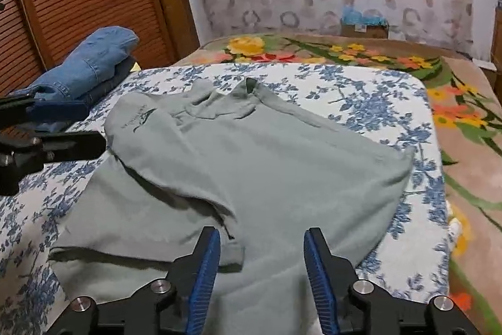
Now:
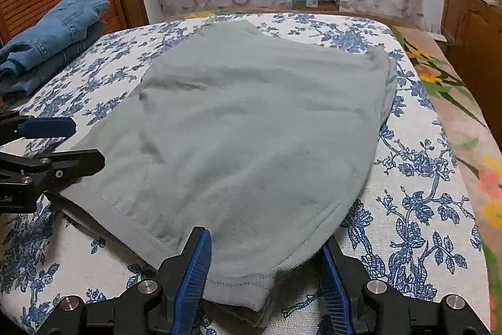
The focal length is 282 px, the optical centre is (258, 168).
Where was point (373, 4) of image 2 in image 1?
[423, 29]
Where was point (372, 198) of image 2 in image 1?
hidden
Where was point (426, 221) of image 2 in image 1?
hidden
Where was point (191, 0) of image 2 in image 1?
[241, 20]
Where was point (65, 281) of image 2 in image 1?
hidden
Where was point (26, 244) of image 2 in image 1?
moved
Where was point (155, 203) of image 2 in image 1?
hidden
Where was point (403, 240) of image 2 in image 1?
out of view
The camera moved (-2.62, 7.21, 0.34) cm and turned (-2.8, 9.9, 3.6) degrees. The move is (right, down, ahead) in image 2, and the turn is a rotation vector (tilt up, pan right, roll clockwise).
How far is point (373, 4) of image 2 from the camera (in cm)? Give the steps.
Same point in image 1: (423, 29)
Lens distortion: too large to triangulate
Depth by eye ≈ 165.7 cm
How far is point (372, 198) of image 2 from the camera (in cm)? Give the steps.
Same point in image 1: hidden, so can't triangulate
Depth by eye ≈ 16.6 cm
